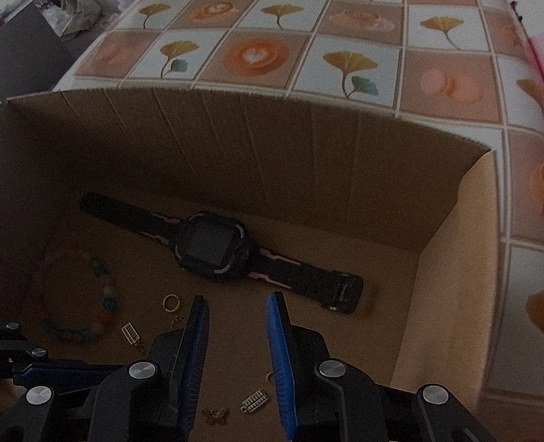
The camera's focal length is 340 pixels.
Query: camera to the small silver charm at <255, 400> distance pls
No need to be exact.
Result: approx. 0.18 metres
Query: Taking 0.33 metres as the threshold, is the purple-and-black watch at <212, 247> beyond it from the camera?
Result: nope
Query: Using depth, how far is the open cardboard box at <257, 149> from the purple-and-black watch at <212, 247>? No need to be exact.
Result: approx. 0.08 metres
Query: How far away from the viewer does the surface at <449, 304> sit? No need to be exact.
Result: approx. 0.12 metres
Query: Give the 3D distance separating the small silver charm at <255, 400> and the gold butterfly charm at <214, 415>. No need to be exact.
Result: approx. 0.03 metres
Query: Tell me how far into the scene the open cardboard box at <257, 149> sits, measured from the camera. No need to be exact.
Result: approx. 0.16 metres
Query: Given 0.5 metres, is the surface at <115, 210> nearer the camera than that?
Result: yep
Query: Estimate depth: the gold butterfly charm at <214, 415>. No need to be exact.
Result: approx. 0.18 metres
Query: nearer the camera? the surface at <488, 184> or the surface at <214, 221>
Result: the surface at <488, 184>
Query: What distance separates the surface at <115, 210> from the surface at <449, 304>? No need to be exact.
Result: approx. 0.24 metres
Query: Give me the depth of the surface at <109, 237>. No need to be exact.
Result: approx. 0.24 metres
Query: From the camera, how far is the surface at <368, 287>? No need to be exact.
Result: approx. 0.20 metres
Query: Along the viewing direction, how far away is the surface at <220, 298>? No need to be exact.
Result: approx. 0.21 metres
